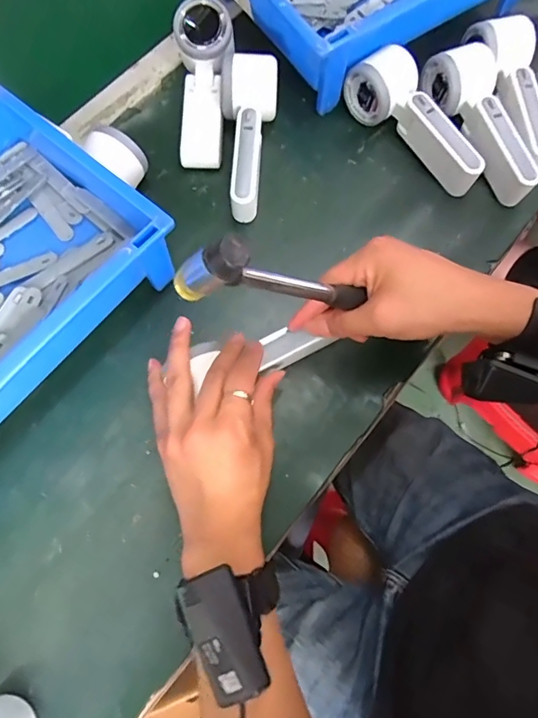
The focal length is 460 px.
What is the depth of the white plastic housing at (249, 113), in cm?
45.8
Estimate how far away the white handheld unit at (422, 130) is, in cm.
46.0
